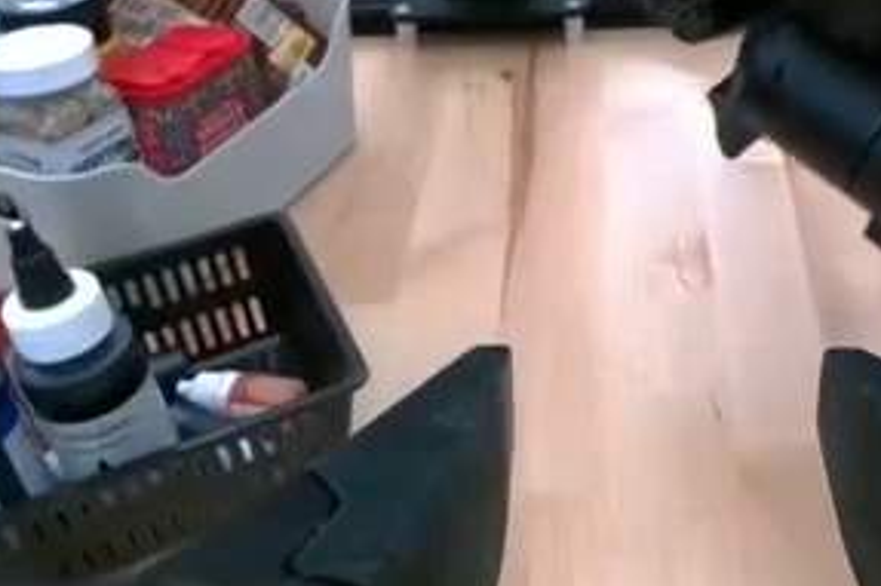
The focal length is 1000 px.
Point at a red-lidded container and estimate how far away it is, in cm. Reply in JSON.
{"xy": [182, 78], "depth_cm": 43.5}
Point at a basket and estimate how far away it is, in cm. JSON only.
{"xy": [222, 299], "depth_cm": 39.8}
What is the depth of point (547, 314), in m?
0.426
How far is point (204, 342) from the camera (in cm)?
40.0
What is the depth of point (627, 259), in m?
0.454
